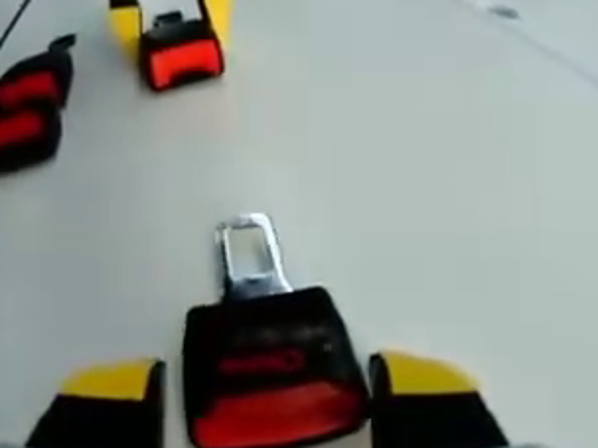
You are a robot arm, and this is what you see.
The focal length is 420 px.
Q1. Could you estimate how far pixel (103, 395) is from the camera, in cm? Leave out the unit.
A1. 8

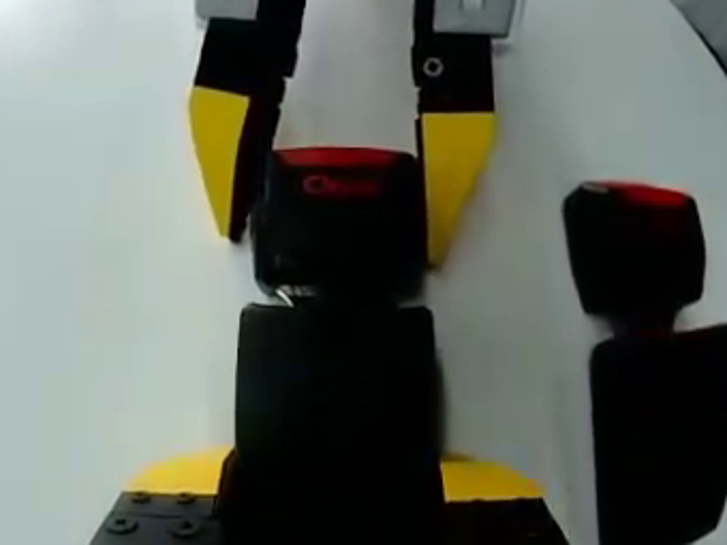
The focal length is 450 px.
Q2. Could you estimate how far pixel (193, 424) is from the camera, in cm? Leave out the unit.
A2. 13

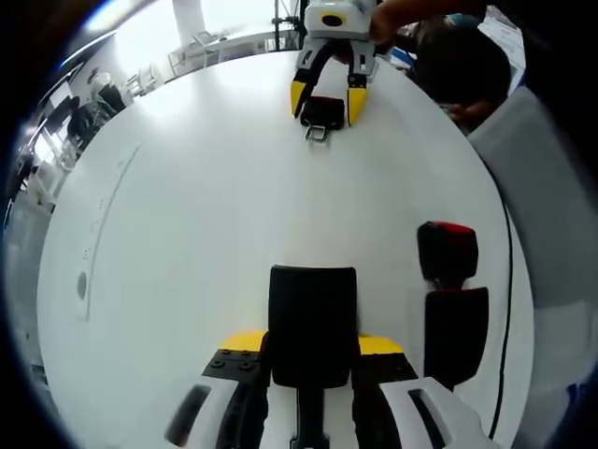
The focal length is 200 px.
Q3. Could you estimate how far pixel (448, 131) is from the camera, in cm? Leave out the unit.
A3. 23

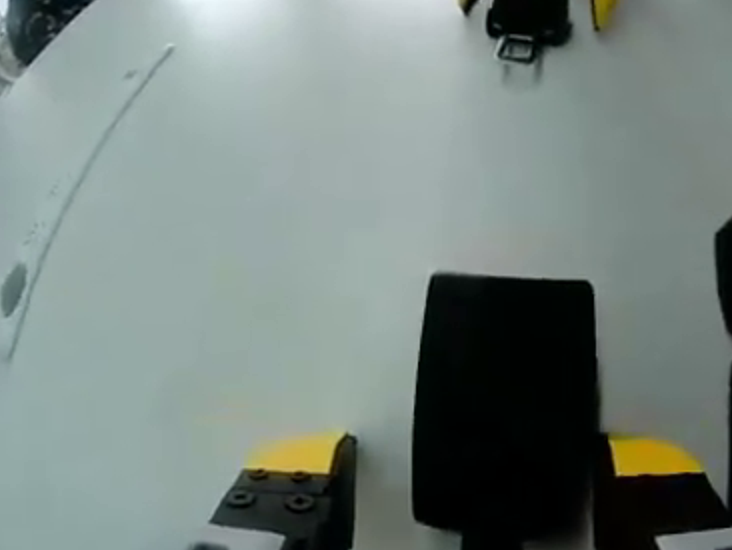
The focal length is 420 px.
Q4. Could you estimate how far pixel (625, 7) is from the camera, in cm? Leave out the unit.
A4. 22

